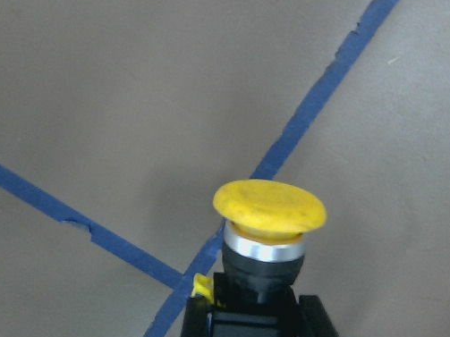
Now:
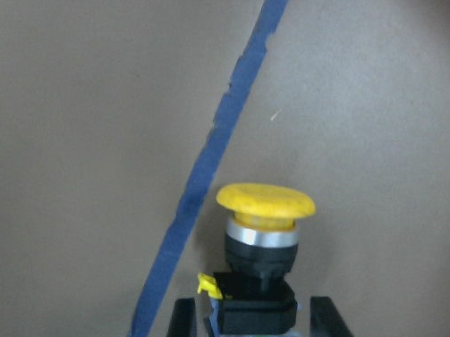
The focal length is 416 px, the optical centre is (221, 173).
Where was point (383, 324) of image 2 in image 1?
[445, 276]
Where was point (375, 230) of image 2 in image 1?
out of view
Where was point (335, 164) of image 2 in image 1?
[438, 117]
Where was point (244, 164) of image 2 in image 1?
[354, 100]
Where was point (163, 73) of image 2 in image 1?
[300, 2]
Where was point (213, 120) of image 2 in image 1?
[335, 54]
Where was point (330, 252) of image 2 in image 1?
[413, 198]
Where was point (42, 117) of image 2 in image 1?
[187, 22]
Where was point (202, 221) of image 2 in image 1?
[304, 144]
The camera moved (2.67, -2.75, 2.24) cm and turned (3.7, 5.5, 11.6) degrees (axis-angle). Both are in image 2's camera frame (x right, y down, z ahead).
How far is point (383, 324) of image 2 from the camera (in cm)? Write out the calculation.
Same point in image 1: (445, 276)
Lens distortion: small
With the camera's turn undone = (445, 276) rotated by (-3.7, -5.5, -11.6) degrees = (417, 257)
Disparity in y = 257 - 324 = -67 px
Pixels from centre = 257 - 173 = 84 px
Depth = (focal length * move down - pixels from centre * move ahead) / disparity = (416 * (-2.75) - 84 * 2.24) / (-67) = (-1144 - 188.16) / (-67) = -1332.16 / (-67) = 19.9 cm
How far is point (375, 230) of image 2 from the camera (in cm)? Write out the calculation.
Same point in image 1: out of view, so can't triangulate
Estimated depth: about 19.1 cm
